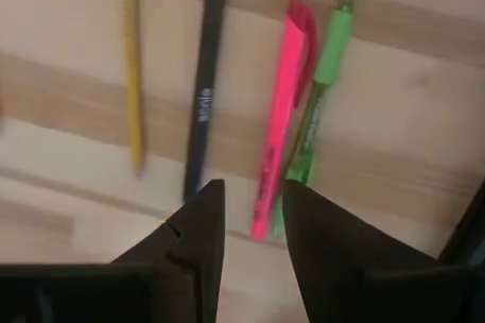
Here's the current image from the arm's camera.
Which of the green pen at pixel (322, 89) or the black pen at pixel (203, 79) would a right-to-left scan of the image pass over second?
The black pen.
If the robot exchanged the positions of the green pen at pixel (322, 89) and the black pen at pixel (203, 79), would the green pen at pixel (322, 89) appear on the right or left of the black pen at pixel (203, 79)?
Left.
